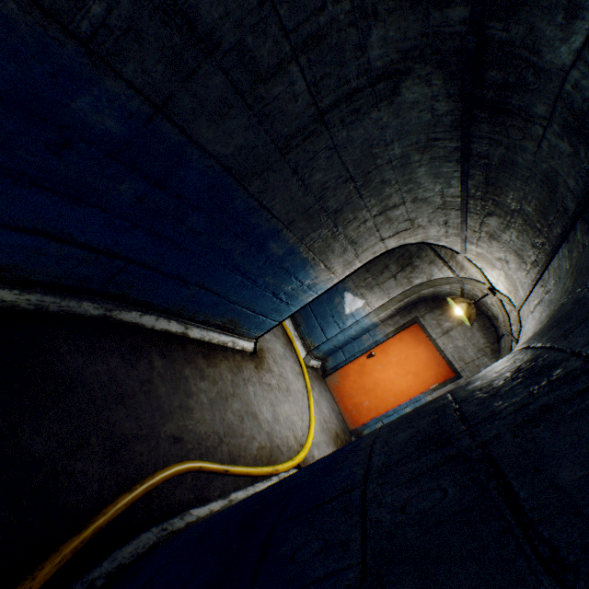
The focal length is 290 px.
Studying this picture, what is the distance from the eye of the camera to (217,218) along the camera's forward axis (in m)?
2.18

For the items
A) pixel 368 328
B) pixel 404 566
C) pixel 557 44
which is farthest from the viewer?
pixel 368 328

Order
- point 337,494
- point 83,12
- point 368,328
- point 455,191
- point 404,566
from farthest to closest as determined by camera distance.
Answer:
point 368,328, point 455,191, point 83,12, point 337,494, point 404,566

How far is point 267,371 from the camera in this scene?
13.9 ft

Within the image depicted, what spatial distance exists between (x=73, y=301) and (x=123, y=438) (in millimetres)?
1047

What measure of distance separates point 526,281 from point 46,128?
3.41 meters

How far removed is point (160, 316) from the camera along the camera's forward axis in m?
2.80

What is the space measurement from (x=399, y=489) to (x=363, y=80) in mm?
1985

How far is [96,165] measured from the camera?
147cm

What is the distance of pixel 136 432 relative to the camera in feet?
6.88

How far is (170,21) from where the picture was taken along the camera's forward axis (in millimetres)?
1141

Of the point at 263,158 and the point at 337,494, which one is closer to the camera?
the point at 337,494

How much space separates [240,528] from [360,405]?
189 inches

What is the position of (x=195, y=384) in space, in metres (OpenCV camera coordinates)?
(-0.96, 0.87, 2.87)

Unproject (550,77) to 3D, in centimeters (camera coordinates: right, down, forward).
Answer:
(114, -97, 131)

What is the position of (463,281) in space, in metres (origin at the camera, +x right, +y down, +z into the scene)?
(2.49, -0.20, 4.34)

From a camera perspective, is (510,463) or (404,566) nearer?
(404,566)

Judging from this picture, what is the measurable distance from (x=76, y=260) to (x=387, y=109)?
7.34 feet

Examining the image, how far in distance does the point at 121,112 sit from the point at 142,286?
140cm

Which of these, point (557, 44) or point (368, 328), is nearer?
point (557, 44)

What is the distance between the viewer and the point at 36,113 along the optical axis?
1.16 metres

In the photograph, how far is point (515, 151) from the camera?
1789 mm

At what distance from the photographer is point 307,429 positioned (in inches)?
165
